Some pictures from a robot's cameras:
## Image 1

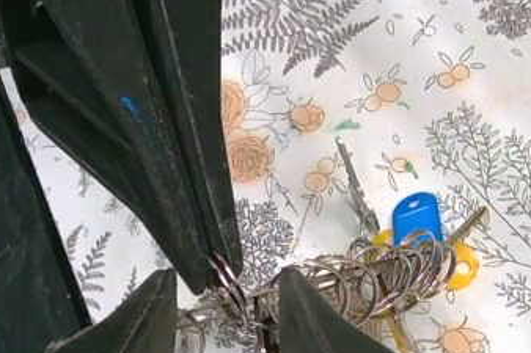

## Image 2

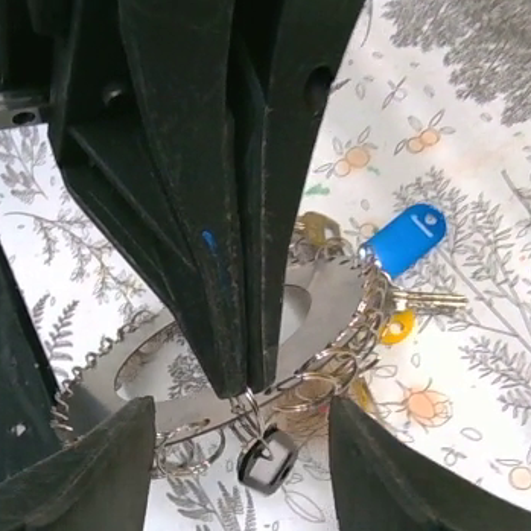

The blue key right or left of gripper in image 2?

right

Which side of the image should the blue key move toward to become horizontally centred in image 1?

left

